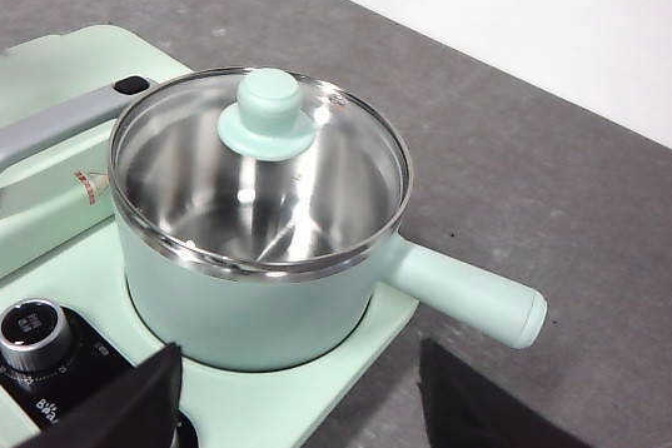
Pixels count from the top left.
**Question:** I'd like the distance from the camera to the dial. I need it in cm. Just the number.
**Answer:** 28.6

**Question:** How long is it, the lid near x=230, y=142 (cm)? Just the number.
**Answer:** 15.2

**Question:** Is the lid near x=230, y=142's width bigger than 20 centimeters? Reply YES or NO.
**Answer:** NO

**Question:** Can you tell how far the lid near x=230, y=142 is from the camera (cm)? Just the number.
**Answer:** 27.4

